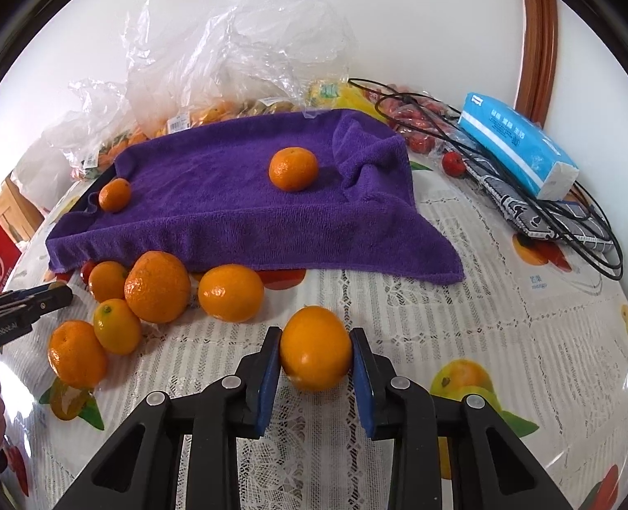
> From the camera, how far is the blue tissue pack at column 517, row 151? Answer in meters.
0.192
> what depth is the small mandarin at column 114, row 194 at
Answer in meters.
0.204
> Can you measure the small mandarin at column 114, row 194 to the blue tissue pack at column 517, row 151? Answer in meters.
0.432
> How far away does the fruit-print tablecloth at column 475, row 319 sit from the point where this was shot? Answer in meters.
0.125
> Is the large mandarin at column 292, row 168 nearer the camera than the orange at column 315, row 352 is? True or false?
false
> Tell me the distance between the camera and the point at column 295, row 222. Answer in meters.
0.139
